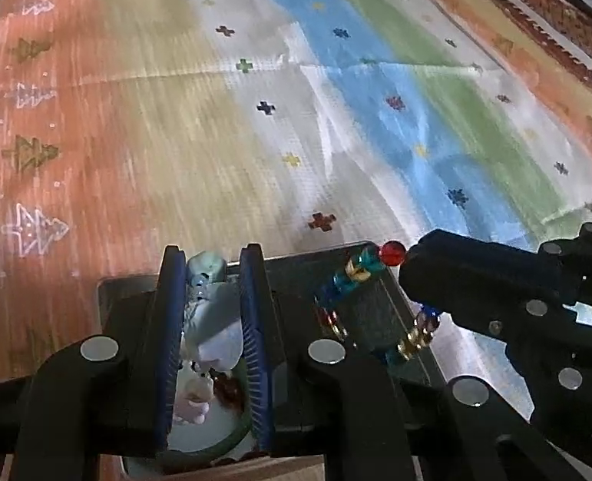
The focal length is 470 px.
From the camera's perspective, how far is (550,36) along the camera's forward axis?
2.439ft

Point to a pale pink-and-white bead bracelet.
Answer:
(206, 308)

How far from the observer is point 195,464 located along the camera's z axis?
16.0cm

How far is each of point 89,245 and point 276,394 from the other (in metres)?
0.223

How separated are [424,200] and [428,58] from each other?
9.72 inches

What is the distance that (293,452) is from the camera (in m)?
0.074

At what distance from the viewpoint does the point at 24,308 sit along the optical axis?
8.87 inches

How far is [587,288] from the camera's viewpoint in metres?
0.146

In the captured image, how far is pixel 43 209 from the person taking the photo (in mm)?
264

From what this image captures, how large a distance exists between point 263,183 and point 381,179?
9.8 cm

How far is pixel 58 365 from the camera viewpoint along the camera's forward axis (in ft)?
0.237

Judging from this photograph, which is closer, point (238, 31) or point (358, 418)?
point (358, 418)

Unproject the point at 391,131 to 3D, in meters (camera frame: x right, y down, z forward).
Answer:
(0.088, -0.096, 0.416)

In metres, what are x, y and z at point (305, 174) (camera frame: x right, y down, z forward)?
(0.007, -0.049, 0.353)

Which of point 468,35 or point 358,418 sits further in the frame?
point 468,35

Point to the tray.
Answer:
(387, 316)

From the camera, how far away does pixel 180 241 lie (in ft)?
0.935

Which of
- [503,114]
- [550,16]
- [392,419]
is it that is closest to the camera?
[392,419]

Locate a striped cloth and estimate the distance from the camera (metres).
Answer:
(125, 69), 0.360 metres
